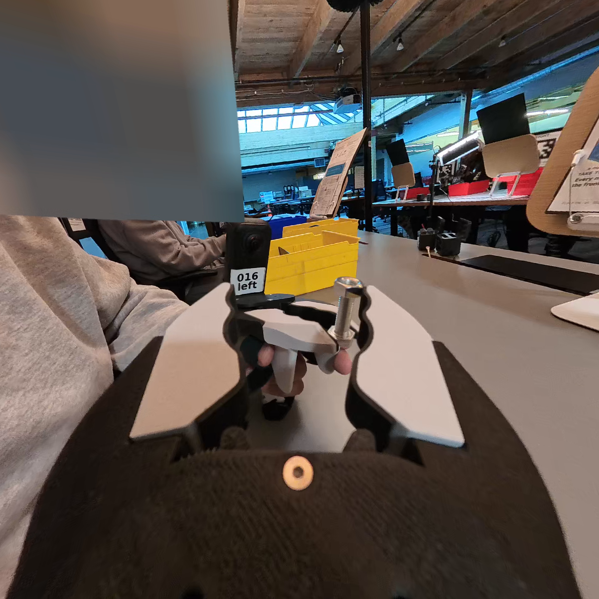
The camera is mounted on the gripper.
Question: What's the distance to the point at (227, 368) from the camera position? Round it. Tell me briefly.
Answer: Estimated at 8 cm.

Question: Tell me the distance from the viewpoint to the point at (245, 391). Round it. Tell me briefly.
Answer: About 8 cm.

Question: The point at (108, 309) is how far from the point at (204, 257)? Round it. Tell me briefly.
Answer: Straight line: 78 cm.

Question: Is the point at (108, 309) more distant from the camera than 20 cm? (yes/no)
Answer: yes

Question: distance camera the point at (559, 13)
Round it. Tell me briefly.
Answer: Roughly 453 cm from the viewpoint.

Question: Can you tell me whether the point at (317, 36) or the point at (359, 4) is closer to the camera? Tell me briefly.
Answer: Closer: the point at (359, 4)

